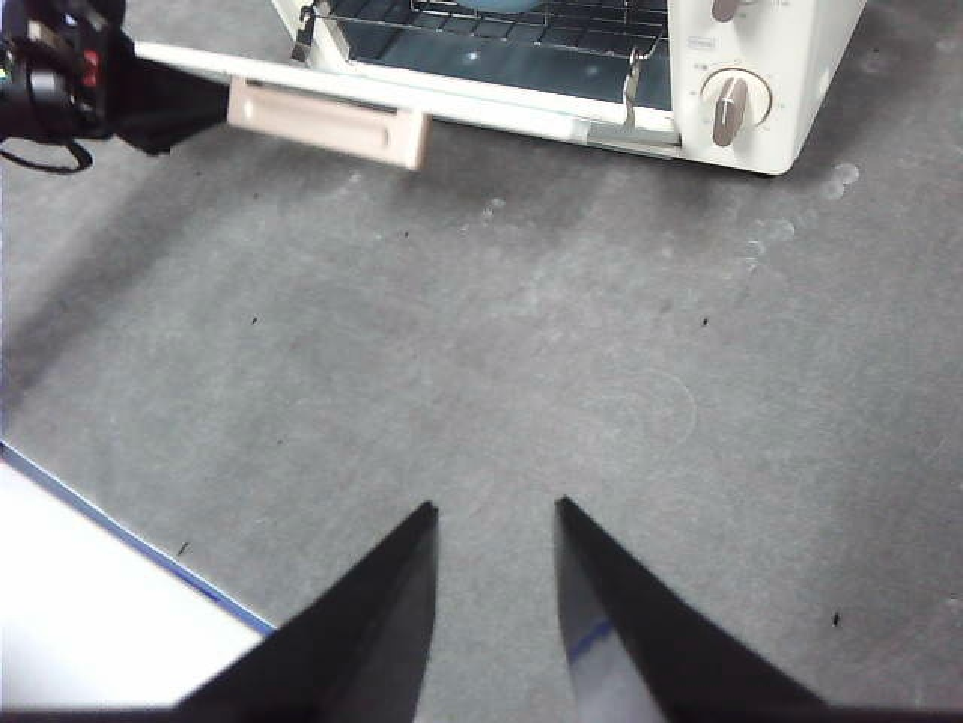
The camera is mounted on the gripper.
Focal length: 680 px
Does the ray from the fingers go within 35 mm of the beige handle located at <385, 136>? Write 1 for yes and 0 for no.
0
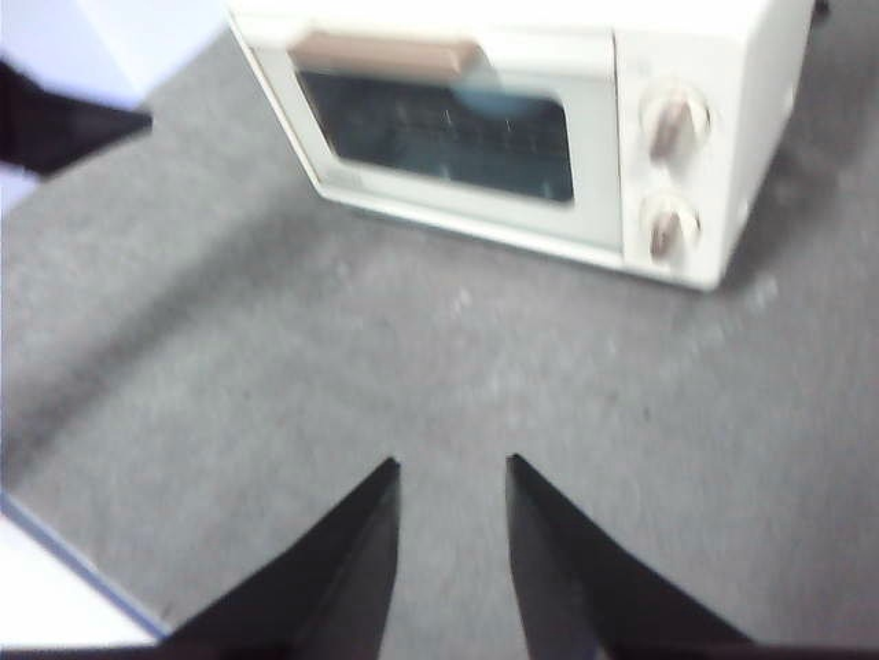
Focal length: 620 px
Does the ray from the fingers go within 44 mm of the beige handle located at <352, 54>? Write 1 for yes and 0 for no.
0
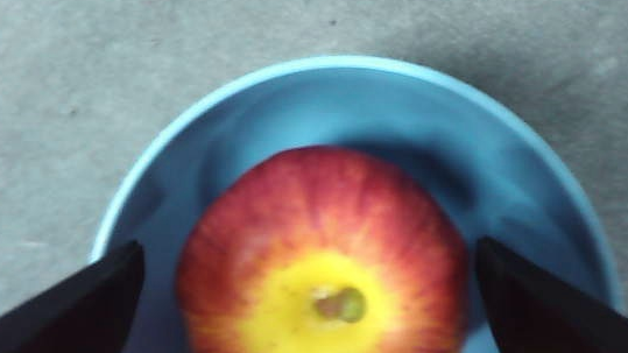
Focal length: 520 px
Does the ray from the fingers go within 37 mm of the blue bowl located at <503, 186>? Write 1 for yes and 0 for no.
0
